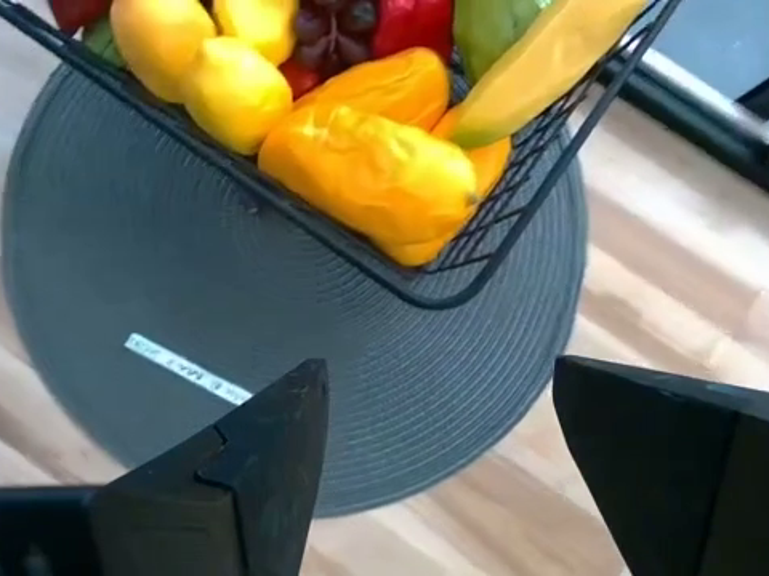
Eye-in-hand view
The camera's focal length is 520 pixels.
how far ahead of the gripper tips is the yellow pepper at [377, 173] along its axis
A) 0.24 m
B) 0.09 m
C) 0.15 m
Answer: C
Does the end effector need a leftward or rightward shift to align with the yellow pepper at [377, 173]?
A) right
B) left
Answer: B
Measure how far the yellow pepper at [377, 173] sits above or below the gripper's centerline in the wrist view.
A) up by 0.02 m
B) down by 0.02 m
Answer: A
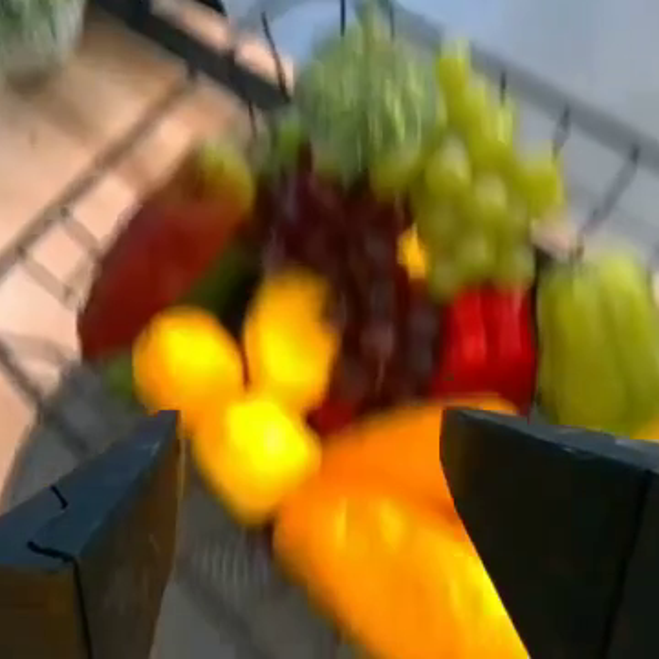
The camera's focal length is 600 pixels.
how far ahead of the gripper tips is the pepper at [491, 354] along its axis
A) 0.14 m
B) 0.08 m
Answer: A
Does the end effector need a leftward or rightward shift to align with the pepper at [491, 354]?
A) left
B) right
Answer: B
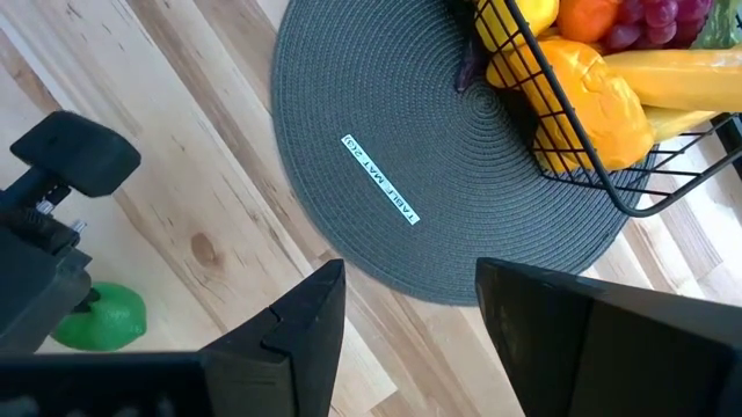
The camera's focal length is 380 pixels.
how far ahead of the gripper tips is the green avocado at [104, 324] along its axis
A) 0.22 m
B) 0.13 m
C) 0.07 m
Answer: B
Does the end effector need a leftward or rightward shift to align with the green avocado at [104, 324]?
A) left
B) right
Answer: A
